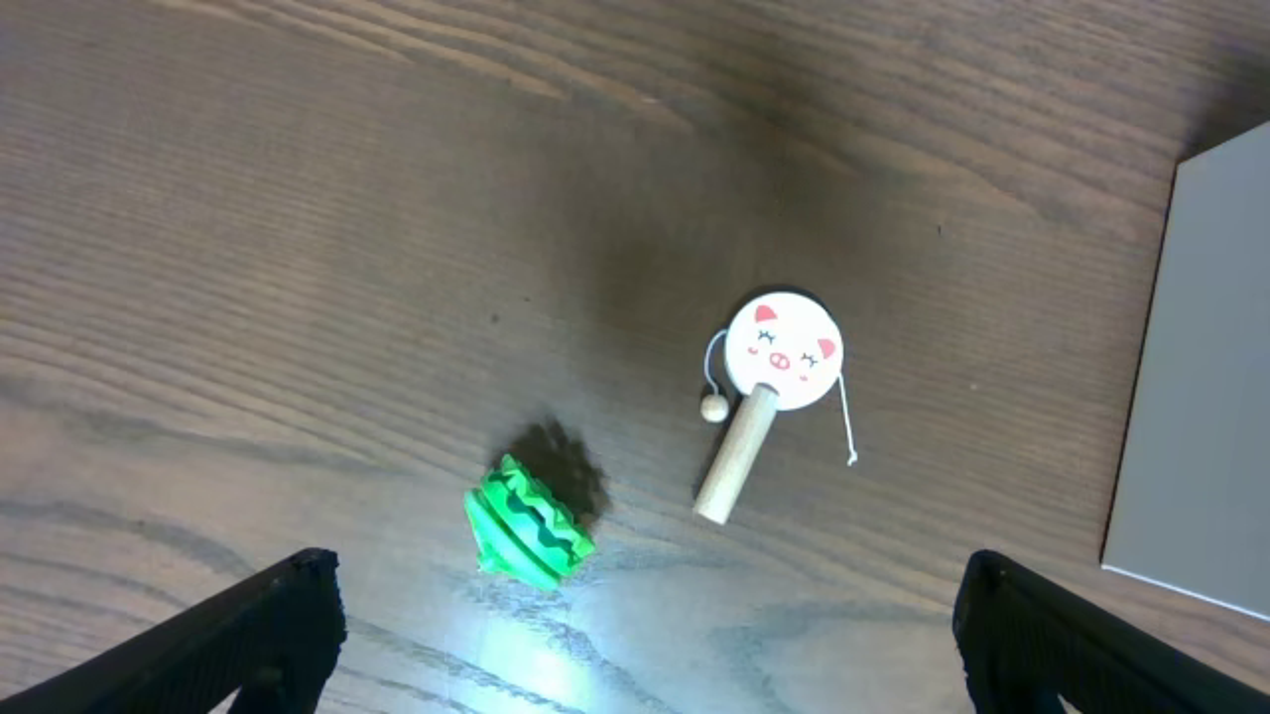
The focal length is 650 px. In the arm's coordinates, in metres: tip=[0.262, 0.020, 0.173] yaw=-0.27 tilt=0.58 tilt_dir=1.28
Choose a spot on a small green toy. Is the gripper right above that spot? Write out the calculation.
Small green toy: pixel (530, 538)
Spot straight below the gripper: (630, 489)
Error right in the image ~ -0.036 m
Error up in the image ~ -0.014 m
Image right, in the arm's axes = (cos(yaw), sin(yaw)) = (cos(-0.27), sin(-0.27)) = (0.964, -0.267)
Image up, in the arm's axes = (-sin(yaw), cos(yaw)) = (0.267, 0.964)
Move = error right * image right + error up * image up = -0.036 * (0.964, -0.267) + (-0.014) * (0.267, 0.964) = (-0.038, -0.004) m
Goal = tip + move = (0.262, 0.020) + (-0.038, -0.004) = (0.224, 0.016) m
Distance to move = sqrt((-0.038)**2 + (-0.004)**2) = 0.038 m
Lined up (within 0.02 m)? 0.038 >= 0.02, so no
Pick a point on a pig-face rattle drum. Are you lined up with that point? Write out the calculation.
Pig-face rattle drum: pixel (782, 338)
Spot straight below the gripper: (630, 489)
Error right in the image ~ 0.064 m
Error up in the image ~ 0.064 m
Image right, in the arm's axes = (cos(yaw), sin(yaw)) = (cos(-0.27), sin(-0.27)) = (0.964, -0.267)
Image up, in the arm's axes = (-sin(yaw), cos(yaw)) = (0.267, 0.964)
Move = error right * image right + error up * image up = 0.064 * (0.964, -0.267) + 0.064 * (0.267, 0.964) = (0.079, 0.045) m
Goal = tip + move = (0.262, 0.020) + (0.079, 0.045) = (0.341, 0.065) m
Distance to move = sqrt(0.079**2 + 0.045**2) = 0.091 m
Lined up (within 0.02 m)? 0.091 >= 0.02, so no
